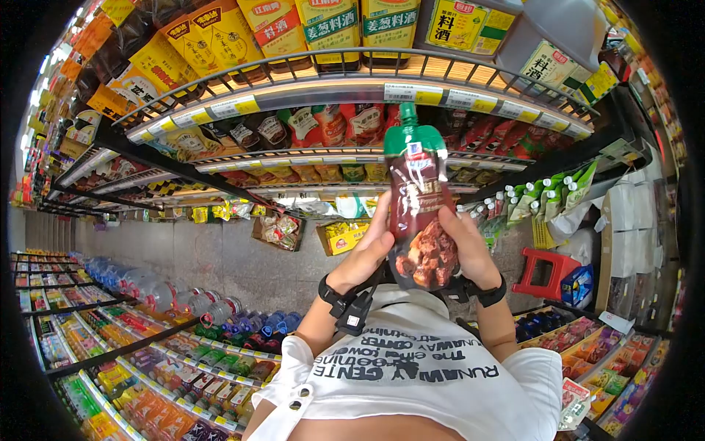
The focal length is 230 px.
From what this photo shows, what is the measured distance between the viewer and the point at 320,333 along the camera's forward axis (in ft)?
1.081

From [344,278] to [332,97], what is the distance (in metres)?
0.292

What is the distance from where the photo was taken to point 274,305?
140.0 centimetres

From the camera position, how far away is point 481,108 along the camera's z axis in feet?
0.851

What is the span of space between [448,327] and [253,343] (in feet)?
3.698

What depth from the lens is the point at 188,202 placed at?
1.127 meters

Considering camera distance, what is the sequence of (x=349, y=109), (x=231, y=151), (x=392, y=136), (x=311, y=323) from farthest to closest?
(x=231, y=151) → (x=349, y=109) → (x=311, y=323) → (x=392, y=136)

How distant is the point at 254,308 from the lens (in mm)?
1398

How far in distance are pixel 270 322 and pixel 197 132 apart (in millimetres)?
1159

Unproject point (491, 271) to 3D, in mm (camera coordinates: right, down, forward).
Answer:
(173, 67, 232)

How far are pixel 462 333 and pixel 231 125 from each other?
1.858 ft

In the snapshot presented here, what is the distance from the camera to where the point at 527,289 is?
1.113 metres

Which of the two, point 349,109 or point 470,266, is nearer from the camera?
point 470,266

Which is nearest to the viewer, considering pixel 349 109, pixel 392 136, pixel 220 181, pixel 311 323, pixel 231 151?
pixel 392 136

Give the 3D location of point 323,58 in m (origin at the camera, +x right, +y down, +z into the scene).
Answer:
(-0.033, -0.194, 0.222)

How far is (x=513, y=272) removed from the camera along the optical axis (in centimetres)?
123.3

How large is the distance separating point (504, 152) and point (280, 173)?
704 mm

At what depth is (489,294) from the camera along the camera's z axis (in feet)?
0.830

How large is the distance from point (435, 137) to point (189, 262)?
6.054 feet

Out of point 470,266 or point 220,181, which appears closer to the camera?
point 470,266

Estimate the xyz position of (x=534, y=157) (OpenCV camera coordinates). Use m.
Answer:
(0.493, -0.161, 0.436)

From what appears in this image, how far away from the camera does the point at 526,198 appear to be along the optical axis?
0.464 meters

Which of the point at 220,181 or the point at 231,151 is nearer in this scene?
the point at 231,151
